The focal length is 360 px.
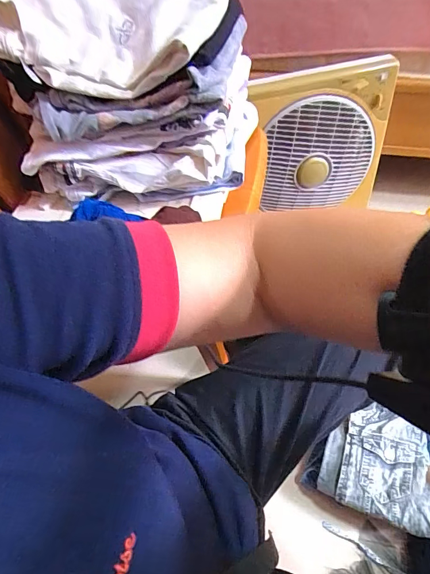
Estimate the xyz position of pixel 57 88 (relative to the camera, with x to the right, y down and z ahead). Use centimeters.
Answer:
(-19.3, -24.3, 51.5)

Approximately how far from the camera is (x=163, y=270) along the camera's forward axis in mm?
213

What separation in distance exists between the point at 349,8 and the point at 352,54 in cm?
8.8

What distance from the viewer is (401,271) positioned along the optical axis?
0.522 ft

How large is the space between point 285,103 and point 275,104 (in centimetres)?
2.3

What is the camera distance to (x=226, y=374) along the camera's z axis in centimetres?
47.5

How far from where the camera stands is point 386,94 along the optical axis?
787 mm

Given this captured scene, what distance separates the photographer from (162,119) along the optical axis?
501 mm

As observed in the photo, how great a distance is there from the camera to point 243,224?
238mm

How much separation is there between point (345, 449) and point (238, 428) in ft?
1.03

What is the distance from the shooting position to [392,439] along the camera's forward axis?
63.8 centimetres

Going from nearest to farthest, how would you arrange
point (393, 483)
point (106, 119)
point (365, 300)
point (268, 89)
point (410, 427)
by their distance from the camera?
point (365, 300), point (106, 119), point (393, 483), point (410, 427), point (268, 89)

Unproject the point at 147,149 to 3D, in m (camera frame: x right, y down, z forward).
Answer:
(-0.089, -0.185, 0.545)

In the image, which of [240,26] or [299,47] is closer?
[240,26]

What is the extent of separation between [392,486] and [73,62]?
801 mm

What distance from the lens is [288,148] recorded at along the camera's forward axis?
0.96 metres

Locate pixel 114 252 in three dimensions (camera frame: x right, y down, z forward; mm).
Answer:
(-52, -16, 203)

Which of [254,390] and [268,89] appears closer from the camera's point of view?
[254,390]

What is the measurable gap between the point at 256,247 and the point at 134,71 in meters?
0.38

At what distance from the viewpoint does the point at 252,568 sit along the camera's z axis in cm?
33.1

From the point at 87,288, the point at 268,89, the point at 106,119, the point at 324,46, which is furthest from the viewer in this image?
the point at 324,46

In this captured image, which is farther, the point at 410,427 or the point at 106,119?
the point at 410,427

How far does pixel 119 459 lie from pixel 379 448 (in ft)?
1.86
